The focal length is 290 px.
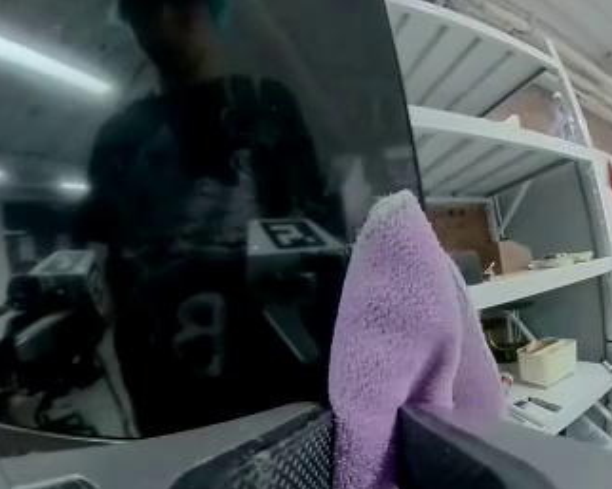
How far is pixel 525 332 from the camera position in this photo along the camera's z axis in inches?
43.60

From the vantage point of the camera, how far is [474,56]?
0.876 meters

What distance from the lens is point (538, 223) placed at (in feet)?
3.483

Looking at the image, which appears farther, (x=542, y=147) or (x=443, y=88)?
(x=443, y=88)

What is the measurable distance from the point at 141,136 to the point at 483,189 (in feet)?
4.742

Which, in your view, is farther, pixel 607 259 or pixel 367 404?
pixel 607 259

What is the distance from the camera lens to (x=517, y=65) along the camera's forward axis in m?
0.876

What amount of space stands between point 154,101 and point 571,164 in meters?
1.438

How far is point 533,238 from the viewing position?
1.096 meters

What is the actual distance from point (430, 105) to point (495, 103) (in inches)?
13.68

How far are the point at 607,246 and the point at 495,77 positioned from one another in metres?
0.856

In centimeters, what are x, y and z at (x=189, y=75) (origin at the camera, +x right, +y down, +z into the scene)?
(-5.3, -7.3, 11.7)

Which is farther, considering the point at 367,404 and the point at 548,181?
the point at 548,181

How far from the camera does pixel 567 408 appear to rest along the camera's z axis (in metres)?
0.560

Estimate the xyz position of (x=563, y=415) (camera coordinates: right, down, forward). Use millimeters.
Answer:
(720, 504, 540)

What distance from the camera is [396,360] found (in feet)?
0.301

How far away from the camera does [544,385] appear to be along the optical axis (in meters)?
0.718
